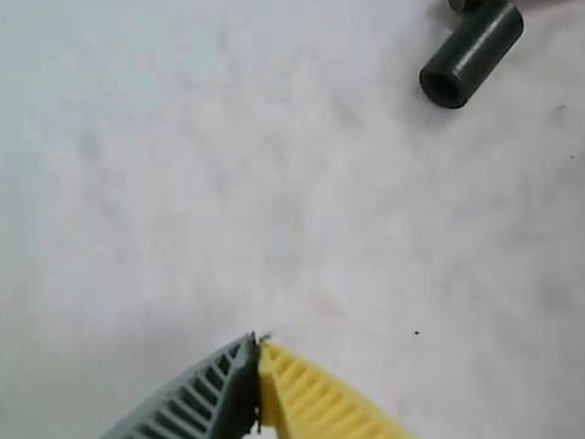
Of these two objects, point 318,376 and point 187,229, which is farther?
point 187,229

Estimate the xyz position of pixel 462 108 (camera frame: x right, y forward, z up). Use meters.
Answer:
(0.056, 0.181, 0.037)

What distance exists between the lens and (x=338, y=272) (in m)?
0.16

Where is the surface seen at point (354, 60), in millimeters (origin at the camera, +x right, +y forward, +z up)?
(21, 189, 55)

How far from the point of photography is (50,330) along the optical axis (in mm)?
158

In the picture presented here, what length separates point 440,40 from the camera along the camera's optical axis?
0.19 m

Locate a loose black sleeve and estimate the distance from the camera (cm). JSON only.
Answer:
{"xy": [471, 53], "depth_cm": 17.1}

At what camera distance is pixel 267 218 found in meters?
0.17

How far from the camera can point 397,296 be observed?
159 mm

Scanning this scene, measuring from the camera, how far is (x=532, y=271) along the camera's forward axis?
0.528 feet

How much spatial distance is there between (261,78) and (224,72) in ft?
0.04

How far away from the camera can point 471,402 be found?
148 millimetres

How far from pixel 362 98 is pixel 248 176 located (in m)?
0.05

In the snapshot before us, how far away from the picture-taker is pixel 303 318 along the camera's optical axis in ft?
0.52

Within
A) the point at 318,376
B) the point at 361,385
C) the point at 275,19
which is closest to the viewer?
the point at 318,376

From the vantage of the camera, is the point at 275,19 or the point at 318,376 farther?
the point at 275,19

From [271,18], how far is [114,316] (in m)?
0.12

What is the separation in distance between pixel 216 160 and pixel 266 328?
5.7 cm
